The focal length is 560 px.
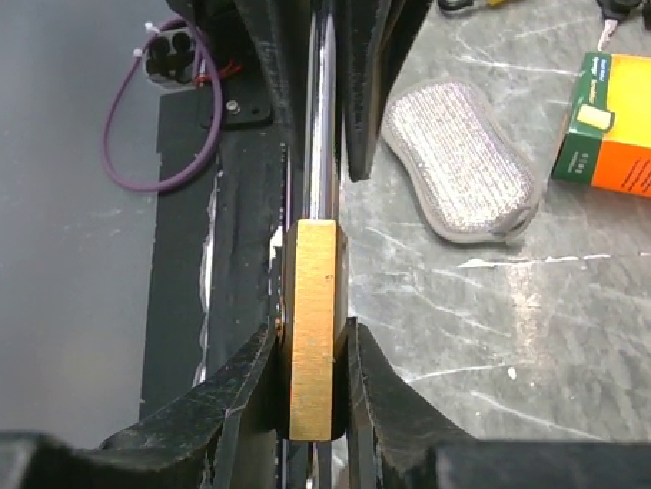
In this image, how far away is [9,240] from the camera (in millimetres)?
535

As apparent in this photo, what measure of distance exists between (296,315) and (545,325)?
13.34 inches

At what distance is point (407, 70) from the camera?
51.4cm

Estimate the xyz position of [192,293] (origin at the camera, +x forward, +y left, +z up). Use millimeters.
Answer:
(472, 111, -42)

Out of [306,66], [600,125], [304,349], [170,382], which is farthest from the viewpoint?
[170,382]

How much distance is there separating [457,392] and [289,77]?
0.309 m

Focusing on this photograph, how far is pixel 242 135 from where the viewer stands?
522 millimetres

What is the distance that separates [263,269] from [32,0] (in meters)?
0.453

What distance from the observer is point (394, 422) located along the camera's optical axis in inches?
3.23

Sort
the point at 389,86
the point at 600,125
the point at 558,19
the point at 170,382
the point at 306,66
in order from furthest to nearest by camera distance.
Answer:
the point at 558,19
the point at 170,382
the point at 600,125
the point at 389,86
the point at 306,66

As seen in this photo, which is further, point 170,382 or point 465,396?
point 170,382

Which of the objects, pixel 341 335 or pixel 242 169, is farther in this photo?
pixel 242 169

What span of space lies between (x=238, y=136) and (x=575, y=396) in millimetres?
355

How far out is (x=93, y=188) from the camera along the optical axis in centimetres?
53.6

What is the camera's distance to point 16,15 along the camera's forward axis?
651 millimetres

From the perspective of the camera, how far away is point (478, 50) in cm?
50.6

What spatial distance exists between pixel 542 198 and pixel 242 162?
0.847 ft

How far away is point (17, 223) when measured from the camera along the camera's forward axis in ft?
1.770

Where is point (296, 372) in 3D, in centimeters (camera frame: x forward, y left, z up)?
(11.2, 0.6, -2.6)

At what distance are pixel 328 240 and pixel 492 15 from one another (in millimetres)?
474

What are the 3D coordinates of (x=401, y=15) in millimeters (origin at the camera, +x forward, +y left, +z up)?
(177, -24, 71)

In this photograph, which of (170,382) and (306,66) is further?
(170,382)

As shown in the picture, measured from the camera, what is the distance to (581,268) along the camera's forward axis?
41.7 centimetres
